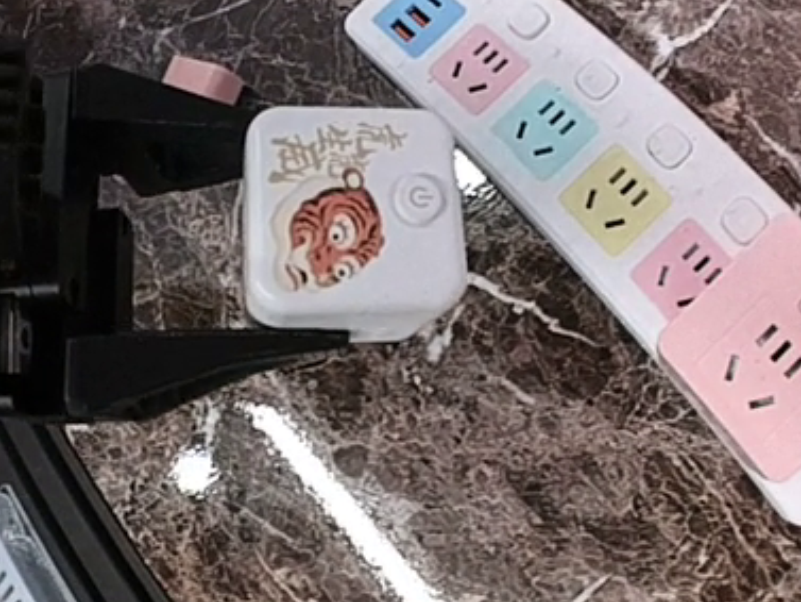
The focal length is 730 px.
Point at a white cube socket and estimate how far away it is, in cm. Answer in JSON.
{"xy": [355, 245], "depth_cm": 18.2}
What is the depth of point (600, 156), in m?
0.27
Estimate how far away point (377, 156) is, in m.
0.19
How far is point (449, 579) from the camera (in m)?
0.30
